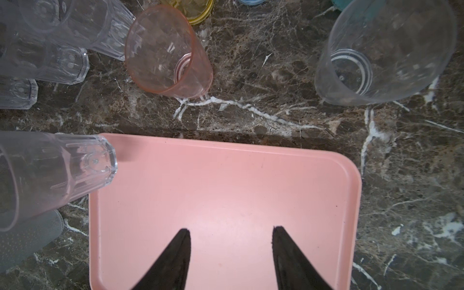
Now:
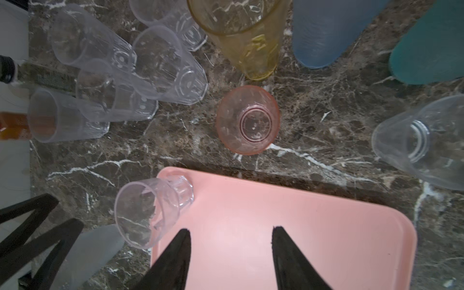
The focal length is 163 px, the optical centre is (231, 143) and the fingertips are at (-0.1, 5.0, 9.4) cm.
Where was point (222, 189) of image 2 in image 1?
[162, 154]
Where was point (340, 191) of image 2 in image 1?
[286, 142]
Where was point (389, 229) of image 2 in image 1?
[335, 178]
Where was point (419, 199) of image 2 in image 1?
[365, 142]
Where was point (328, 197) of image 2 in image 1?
[272, 148]
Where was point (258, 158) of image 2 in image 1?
[199, 115]
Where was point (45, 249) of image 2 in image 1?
out of view
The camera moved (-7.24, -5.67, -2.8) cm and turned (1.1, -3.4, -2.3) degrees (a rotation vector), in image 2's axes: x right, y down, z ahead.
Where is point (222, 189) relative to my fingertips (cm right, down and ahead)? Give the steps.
Match in image 1: (162, 154)
Lens distortion: small
With the camera's turn undone = (162, 154) rotated by (-1.1, 3.4, 2.3) degrees = (173, 154)
Shift in x = 173 - 222 = -49 px
Pixels from centre = 173 - 231 = -58 px
Depth = (focal length * move right - pixels from centre * move ahead) / shift = (163 * (-7.24) - (-58) * (-2.8)) / (-49) = (-1180.12 - 162.4) / (-49) = -1342.52 / (-49) = 27.4 cm
Right of the camera: about -1.6 cm
Down from the camera: about 7.2 cm
Offset = (right, down, depth) - fingertips = (-1.6, 7.2, 27.4) - (-0.1, 5.0, 9.4) = (-1.5, 2.2, 18.0) cm
Would closing now pinch that exact spot? no
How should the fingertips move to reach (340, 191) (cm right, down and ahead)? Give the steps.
Match in image 1: (286, 142)
Lens distortion: small
With the camera's turn undone = (286, 142) rotated by (-1.1, 3.4, 2.3) degrees = (297, 148)
Shift in x = 297 - 340 = -43 px
Pixels from centre = 297 - 231 = 66 px
Depth = (focal length * move right - pixels from centre * move ahead) / shift = (163 * (-7.24) - 66 * (-2.8)) / (-43) = (-1180.12 - (-184.8)) / (-43) = -995.32 / (-43) = 23.1 cm
Right of the camera: about 15.5 cm
Down from the camera: about 6.4 cm
Offset = (right, down, depth) - fingertips = (15.5, 6.4, 23.1) - (-0.1, 5.0, 9.4) = (15.6, 1.4, 13.7) cm
Would closing now pinch that exact spot? no
